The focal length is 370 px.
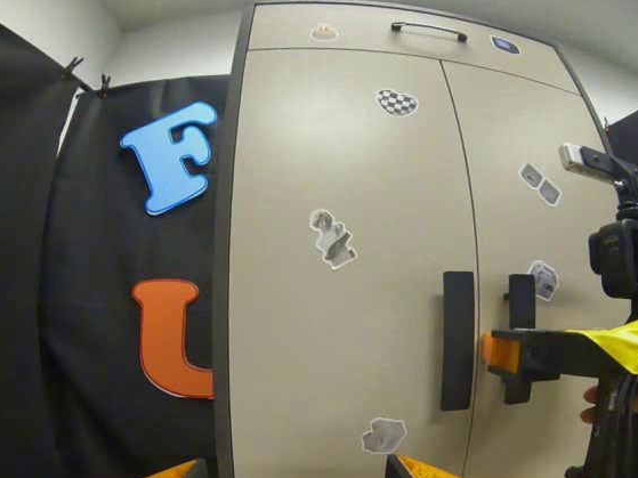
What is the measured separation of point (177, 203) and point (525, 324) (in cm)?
76.9

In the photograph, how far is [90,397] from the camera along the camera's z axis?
633 millimetres

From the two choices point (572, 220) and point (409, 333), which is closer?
point (409, 333)

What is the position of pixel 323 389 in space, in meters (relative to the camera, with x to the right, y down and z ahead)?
(0.005, 0.155, 0.306)

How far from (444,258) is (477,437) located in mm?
213

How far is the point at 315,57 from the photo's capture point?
1.320 ft

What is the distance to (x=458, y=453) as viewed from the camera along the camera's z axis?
293 millimetres

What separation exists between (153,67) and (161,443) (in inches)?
52.18

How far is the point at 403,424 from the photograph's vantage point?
0.300 metres

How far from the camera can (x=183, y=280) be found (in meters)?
0.767

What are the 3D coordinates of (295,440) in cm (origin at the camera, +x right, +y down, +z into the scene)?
(-2.2, 21.3, 29.2)

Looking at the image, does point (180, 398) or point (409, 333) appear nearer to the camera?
point (409, 333)

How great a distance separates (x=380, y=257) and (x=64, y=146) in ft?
2.998

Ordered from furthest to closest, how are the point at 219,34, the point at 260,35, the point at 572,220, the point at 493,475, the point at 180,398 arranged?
the point at 219,34 → the point at 180,398 → the point at 260,35 → the point at 572,220 → the point at 493,475

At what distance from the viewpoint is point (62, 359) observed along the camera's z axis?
2.081 feet

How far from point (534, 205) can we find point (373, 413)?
0.307 m

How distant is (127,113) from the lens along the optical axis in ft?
2.877

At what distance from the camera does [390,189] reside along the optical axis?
357mm

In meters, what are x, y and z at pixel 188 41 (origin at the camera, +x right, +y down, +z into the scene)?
(-0.461, -0.873, 1.126)

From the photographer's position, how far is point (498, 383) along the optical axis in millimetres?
311

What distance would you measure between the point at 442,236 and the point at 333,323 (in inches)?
5.66

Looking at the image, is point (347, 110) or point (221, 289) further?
point (347, 110)

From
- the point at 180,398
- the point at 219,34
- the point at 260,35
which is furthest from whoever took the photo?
the point at 219,34
